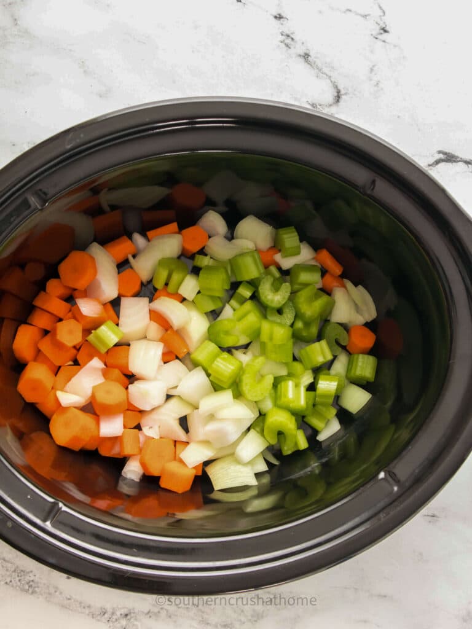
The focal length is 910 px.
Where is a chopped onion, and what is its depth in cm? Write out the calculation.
Location: (103, 276)
Opposite edges: (99, 244), (106, 303)
Apparent size = √((106 − 99)² + (303 − 244)²) = 59 px
Actual size ≈ 3.4 cm
Distance from the camera = focal length × actual size ÷ apparent size = 910 × 3.4 ÷ 59 = 52.4 cm
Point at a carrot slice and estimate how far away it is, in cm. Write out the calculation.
Location: (73, 427)
Opposite edges: (49, 424), (99, 430)
Apparent size = √((99 − 49)² + (430 − 424)²) = 50 px
Actual size ≈ 2.8 cm
Distance from the camera = focal length × actual size ÷ apparent size = 910 × 2.8 ÷ 50 = 51.0 cm
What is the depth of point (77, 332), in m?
0.516
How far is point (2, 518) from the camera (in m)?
0.435
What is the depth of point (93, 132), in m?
0.442
